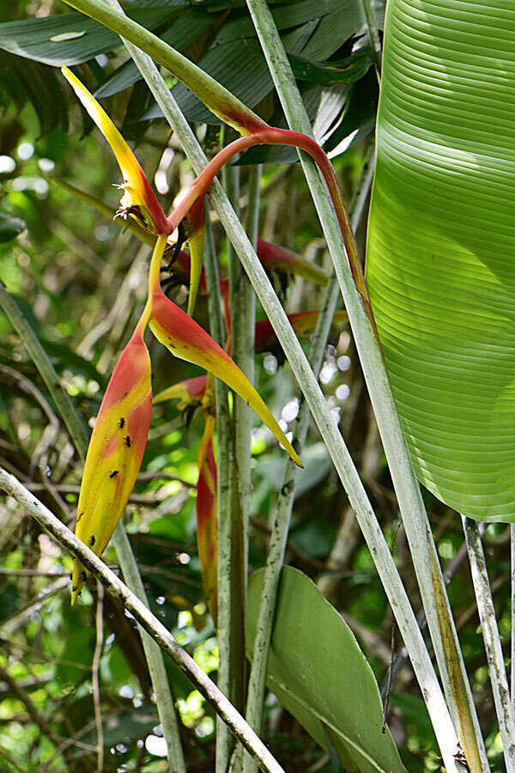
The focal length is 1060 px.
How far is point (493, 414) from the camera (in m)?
0.634
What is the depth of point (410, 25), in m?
0.614
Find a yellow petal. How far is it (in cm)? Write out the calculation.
Location: (128, 165)
Opposite edges: (66, 67), (164, 234)
Size in pixels = sqrt((164 - 66)**2 + (234 - 67)**2) = 194 px
Actual size ~ 10.5 cm
Depth = focal length * actual size / size in pixels = 1060 * 10.5 / 194 = 57.4 cm
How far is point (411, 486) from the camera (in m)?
0.646
